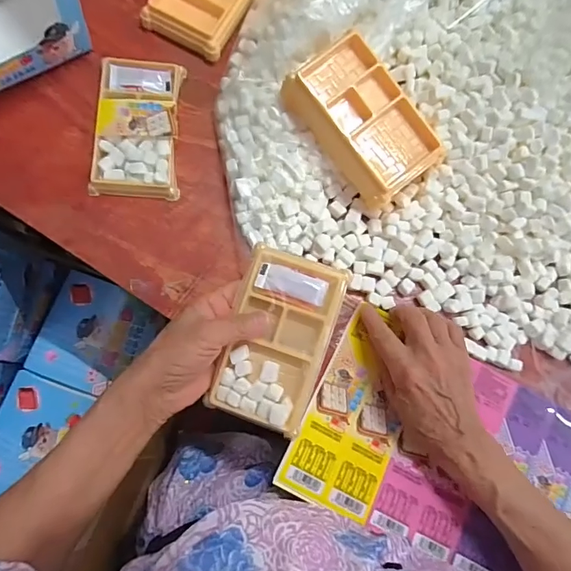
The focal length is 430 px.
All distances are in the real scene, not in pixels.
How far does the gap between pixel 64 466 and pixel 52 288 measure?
0.382 m

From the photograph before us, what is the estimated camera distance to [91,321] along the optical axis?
0.572 meters

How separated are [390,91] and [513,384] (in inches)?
11.38

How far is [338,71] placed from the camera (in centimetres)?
37.9

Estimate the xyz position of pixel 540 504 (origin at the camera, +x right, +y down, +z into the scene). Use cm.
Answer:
(19.6, 16.8, 32.7)

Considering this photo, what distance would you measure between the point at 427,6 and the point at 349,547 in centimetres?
50.2

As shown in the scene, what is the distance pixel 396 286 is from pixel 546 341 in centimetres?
15.1

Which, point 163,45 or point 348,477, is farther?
point 163,45

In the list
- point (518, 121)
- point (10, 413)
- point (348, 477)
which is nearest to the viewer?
point (348, 477)

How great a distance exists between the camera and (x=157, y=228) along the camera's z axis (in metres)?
0.390

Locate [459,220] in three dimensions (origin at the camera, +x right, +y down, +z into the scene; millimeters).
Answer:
(166, -62, 406)

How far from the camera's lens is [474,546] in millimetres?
365

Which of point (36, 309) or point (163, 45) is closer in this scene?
point (163, 45)

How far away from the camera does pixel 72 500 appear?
0.280 m

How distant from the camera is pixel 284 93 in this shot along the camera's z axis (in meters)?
0.385

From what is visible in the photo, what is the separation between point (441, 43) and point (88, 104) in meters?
0.359

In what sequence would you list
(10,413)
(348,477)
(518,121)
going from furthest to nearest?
(10,413)
(518,121)
(348,477)

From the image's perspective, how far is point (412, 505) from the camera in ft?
1.197

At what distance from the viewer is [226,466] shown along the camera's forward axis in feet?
1.400

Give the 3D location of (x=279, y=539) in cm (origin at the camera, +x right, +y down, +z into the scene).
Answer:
(-0.3, 15.7, 26.2)

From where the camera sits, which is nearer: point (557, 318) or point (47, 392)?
point (557, 318)

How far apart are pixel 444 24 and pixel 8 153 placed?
1.488ft

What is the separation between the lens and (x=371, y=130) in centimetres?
38.8
